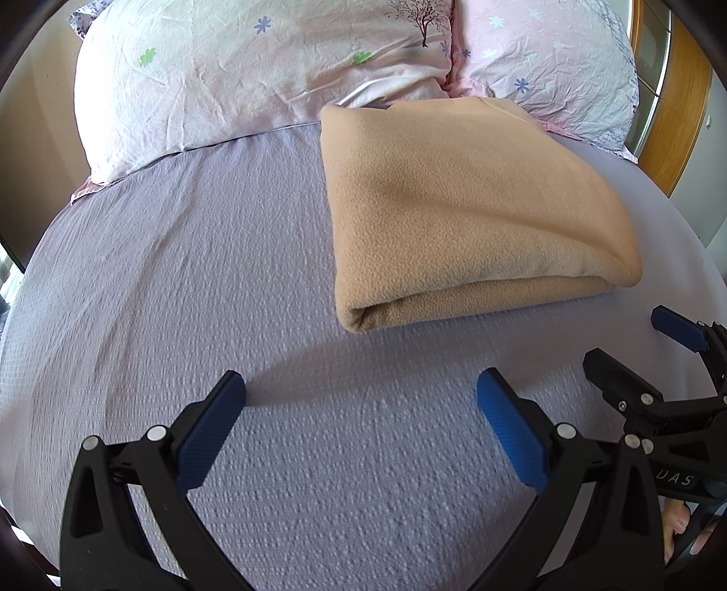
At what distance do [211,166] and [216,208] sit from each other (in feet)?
0.28

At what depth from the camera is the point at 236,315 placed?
13.2 cm

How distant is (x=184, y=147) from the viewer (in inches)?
9.49

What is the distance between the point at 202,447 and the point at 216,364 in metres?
0.05

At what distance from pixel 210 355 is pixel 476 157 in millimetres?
178

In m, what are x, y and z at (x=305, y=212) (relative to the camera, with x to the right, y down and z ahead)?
(-0.037, -0.057, 0.176)

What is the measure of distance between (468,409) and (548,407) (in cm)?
4.4

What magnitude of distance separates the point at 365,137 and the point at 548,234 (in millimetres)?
110

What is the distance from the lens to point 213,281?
144 millimetres

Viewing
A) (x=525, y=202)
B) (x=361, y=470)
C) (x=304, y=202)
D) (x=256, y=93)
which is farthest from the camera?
(x=256, y=93)

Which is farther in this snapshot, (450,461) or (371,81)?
(371,81)

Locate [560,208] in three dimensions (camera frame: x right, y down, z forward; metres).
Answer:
(0.113, -0.052, 0.123)

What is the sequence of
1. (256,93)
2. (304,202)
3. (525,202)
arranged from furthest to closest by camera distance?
1. (256,93)
2. (304,202)
3. (525,202)

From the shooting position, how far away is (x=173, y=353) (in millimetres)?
119

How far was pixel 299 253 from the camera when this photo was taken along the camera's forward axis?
15.6 cm

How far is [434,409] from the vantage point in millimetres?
108

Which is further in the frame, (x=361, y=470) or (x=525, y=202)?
(x=525, y=202)

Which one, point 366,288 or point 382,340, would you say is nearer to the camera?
point 366,288

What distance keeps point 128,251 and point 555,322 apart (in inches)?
11.86

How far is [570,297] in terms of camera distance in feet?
0.42

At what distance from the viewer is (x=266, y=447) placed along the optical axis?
0.319 feet

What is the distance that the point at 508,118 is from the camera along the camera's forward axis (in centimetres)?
17.9

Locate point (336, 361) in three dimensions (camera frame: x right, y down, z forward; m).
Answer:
(-0.011, 0.027, 0.119)
